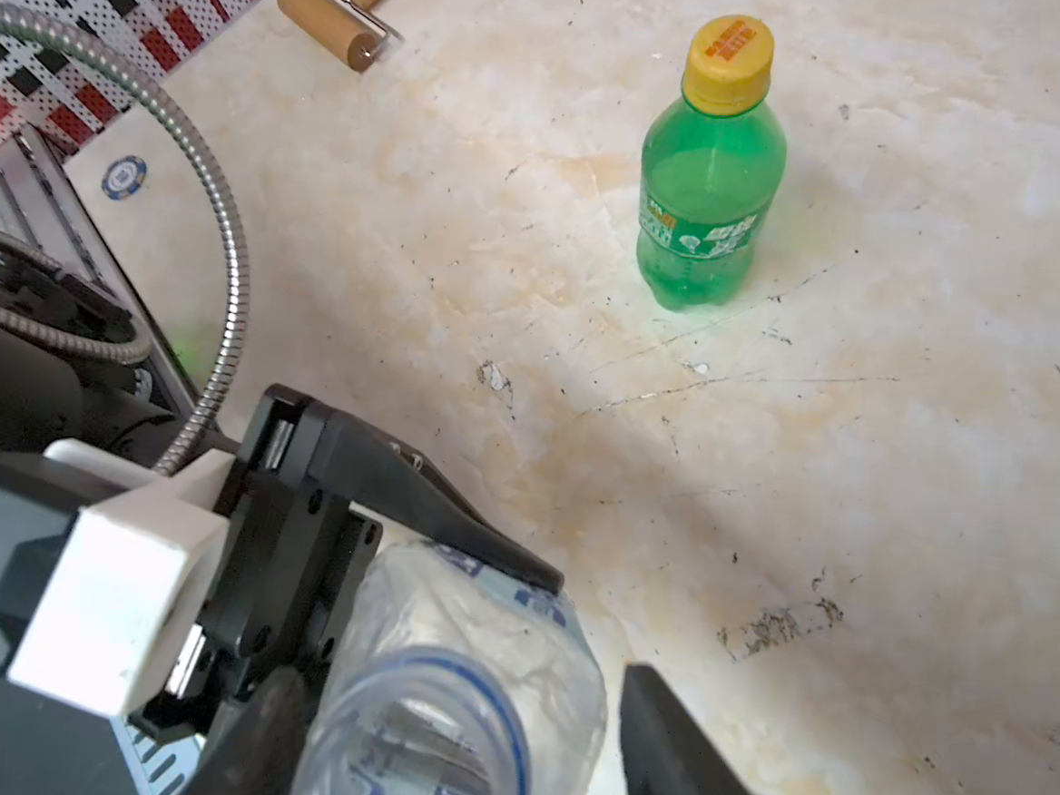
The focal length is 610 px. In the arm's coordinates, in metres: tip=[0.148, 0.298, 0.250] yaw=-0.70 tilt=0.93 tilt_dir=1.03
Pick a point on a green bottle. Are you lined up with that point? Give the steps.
Green bottle: pixel (714, 142)
Spot straight below the gripper: (567, 691)
Error right in the picture ~ 0.082 m
Error up in the picture ~ 0.190 m
Picture right, in the arm's axes = (cos(yaw), sin(yaw)) = (cos(-0.70), sin(-0.70)) = (0.765, -0.644)
Picture up, in the arm's axes = (-sin(yaw), cos(yaw)) = (0.644, 0.765)
Move = error right * picture right + error up * picture up = 0.082 * (0.765, -0.644) + 0.190 * (0.644, 0.765) = (0.185, 0.093) m
Goal = tip + move = (0.148, 0.298) + (0.185, 0.093) = (0.333, 0.391) m
Distance to move = sqrt(0.185**2 + 0.093**2) = 0.207 m
Lined up (within 0.02 m)? 0.207 >= 0.02, so no
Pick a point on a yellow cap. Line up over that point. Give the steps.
Yellow cap: pixel (726, 82)
Spot straight below the gripper: (567, 691)
Error right in the picture ~ 0.082 m
Error up in the picture ~ 0.191 m
Picture right, in the arm's axes = (cos(yaw), sin(yaw)) = (cos(-0.70), sin(-0.70)) = (0.765, -0.644)
Picture up, in the arm's axes = (-sin(yaw), cos(yaw)) = (0.644, 0.765)
Move = error right * picture right + error up * picture up = 0.082 * (0.765, -0.644) + 0.191 * (0.644, 0.765) = (0.186, 0.093) m
Goal = tip + move = (0.148, 0.298) + (0.186, 0.093) = (0.334, 0.391) m
Distance to move = sqrt(0.186**2 + 0.093**2) = 0.208 m
Lined up to begin with (within 0.02 m)? 0.208 >= 0.02, so no
